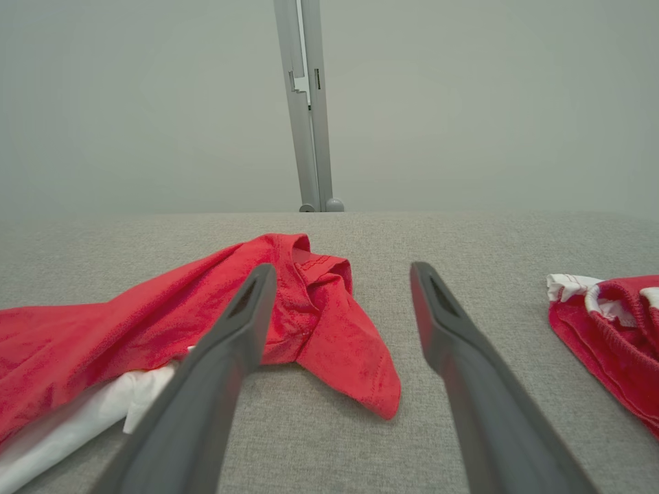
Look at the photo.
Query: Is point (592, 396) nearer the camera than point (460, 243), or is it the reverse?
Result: point (592, 396)
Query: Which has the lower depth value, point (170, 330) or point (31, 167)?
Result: point (170, 330)
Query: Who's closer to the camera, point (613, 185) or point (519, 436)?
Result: point (519, 436)
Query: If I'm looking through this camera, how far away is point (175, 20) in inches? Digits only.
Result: 23.1
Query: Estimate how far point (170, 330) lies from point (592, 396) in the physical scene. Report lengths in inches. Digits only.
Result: 10.0
